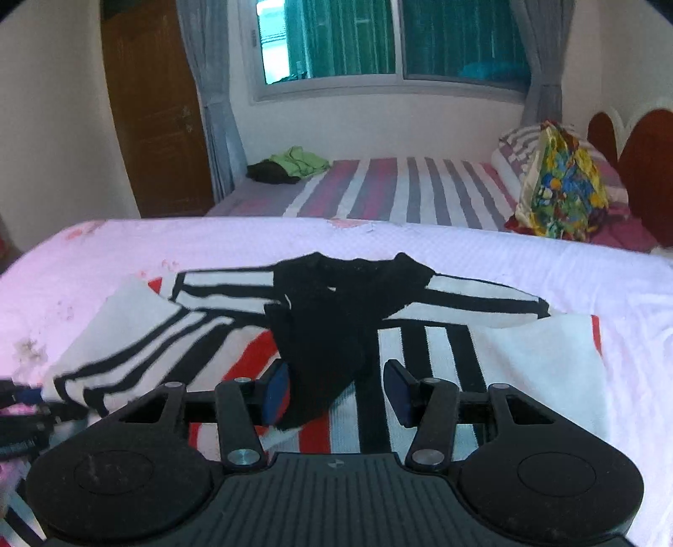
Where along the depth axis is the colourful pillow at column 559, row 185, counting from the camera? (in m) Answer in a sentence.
It's about 0.90 m away.
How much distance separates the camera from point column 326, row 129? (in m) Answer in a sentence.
The camera is 1.60 m from point column 326, row 129.
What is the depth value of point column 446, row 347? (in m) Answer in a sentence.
It's about 0.22 m away.
